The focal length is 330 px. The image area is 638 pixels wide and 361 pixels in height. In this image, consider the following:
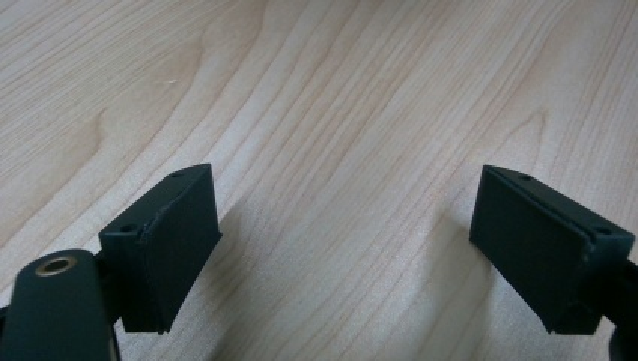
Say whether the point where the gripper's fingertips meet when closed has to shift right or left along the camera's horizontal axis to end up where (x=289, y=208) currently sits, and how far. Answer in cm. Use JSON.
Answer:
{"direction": "left", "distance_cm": 1.9}

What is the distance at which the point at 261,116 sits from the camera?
0.398 feet

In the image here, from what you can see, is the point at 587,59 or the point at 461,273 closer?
the point at 461,273

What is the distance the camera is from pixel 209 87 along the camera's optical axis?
12.7 centimetres

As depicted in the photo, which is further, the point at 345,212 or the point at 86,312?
the point at 345,212

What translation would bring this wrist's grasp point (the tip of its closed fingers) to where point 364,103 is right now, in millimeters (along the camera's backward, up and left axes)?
(-10, 37, -8)

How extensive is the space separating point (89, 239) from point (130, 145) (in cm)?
3.5

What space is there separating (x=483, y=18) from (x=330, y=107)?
3.40 inches

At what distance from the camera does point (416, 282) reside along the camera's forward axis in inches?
3.76

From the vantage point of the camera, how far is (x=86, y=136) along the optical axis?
117mm

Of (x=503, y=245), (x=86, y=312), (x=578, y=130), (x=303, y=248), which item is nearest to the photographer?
(x=86, y=312)

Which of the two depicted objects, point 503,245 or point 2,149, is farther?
point 2,149

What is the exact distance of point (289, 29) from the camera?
0.14 meters

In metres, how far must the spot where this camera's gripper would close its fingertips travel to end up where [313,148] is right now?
0.02

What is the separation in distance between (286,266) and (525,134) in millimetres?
98

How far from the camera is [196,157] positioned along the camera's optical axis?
114mm

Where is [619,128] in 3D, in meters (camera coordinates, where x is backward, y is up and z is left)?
(-0.120, 0.019, -0.111)

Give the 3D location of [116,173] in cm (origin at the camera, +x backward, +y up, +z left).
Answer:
(-11.1, 0.2, 6.9)

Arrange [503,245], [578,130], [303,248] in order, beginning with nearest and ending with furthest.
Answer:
[503,245]
[303,248]
[578,130]

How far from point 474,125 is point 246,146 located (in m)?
0.08

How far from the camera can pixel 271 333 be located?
3.51 inches

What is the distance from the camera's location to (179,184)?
0.08m

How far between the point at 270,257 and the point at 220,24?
4.17 inches

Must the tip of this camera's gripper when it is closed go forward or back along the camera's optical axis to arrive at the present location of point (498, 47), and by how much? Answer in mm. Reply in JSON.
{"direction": "forward", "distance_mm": 25}

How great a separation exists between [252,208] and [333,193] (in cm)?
2.7

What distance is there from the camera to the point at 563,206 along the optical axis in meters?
0.07

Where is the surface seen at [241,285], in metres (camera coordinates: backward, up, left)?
(-0.095, -0.030, 0.023)
